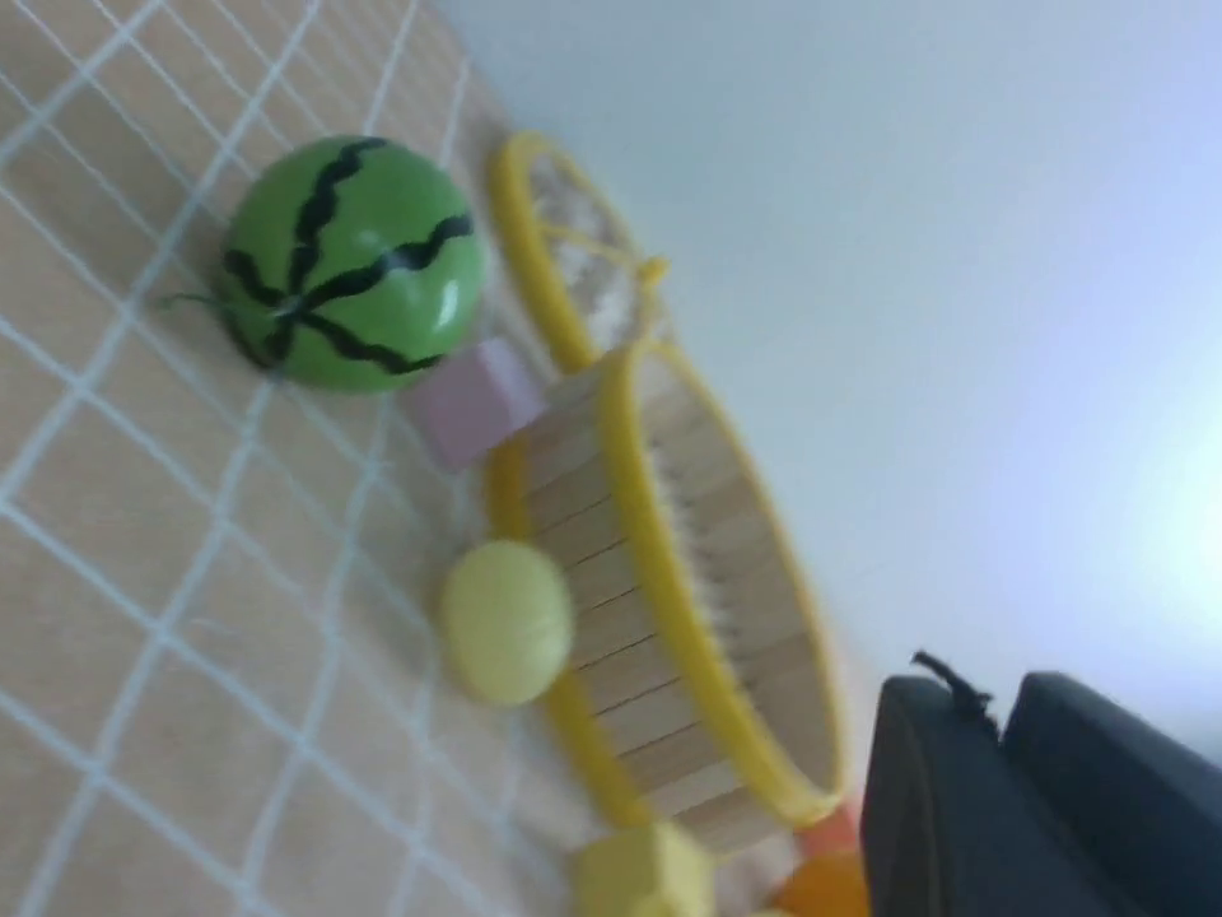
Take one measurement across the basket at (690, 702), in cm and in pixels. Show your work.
Physical size ≈ 19.8 cm
Edges: (563, 382), (756, 840)
Size in the image = √((756 − 563)² + (840 − 382)²) = 497 px
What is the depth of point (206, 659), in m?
0.270
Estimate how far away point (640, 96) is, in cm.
73.8
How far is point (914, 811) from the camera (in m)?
0.100
